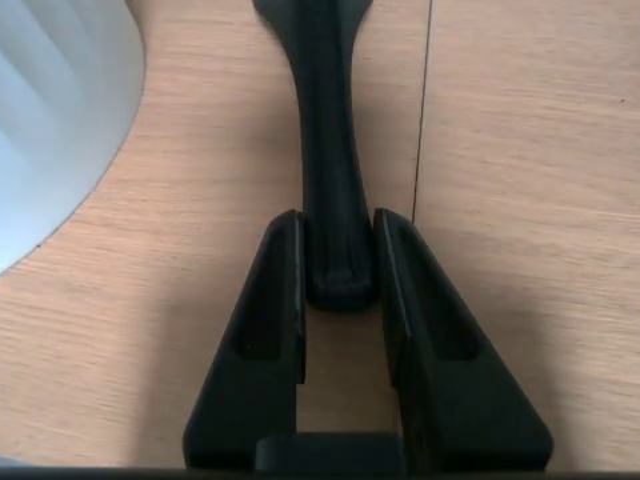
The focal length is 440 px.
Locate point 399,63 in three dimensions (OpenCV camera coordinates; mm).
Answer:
(27, -61, 150)

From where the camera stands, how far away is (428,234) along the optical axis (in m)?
0.127

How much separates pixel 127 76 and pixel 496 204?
12.5 centimetres

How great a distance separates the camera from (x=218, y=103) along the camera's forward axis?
148mm

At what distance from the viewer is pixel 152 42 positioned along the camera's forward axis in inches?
6.21

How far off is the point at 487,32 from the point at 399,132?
5.5cm

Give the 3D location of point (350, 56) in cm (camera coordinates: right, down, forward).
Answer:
(0.9, -5.8, 13.9)

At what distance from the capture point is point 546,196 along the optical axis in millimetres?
131

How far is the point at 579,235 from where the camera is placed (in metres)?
0.125

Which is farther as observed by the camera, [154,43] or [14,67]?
[154,43]

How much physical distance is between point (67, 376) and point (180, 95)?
0.314ft

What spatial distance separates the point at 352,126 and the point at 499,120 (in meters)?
0.051

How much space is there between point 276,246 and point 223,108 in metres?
0.066

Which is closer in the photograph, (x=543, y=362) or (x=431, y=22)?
(x=543, y=362)

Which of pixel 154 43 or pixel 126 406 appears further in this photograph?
pixel 154 43

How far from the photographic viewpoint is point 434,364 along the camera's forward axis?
0.252 feet

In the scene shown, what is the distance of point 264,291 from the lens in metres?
0.093

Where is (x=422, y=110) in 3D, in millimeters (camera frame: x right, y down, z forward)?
(33, -42, 143)

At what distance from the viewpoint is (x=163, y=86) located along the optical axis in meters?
0.151

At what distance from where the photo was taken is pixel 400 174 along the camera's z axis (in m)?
0.135

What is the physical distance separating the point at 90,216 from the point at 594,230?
150 mm
